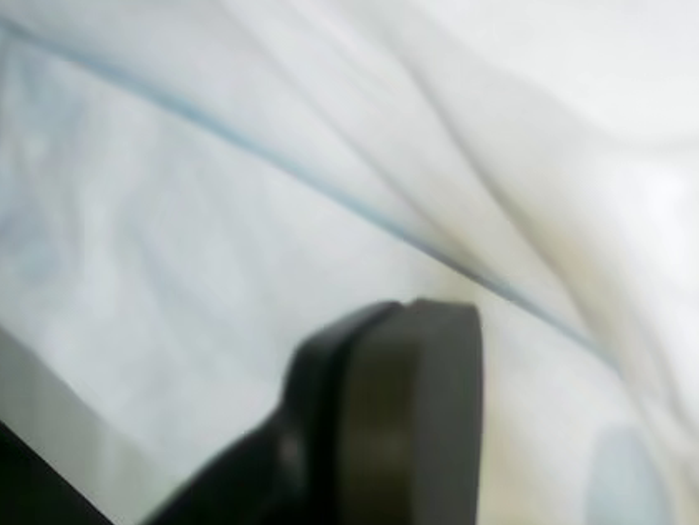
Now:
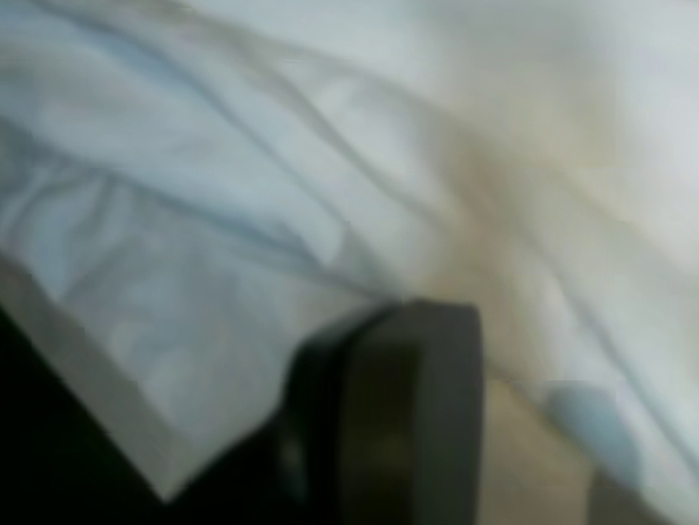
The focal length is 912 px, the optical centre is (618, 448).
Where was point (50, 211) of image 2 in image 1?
out of view
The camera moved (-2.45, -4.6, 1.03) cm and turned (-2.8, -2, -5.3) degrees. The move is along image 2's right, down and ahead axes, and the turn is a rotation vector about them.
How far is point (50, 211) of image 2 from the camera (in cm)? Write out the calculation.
Same point in image 1: out of view, so can't triangulate
Estimated depth ≈ 33.1 cm
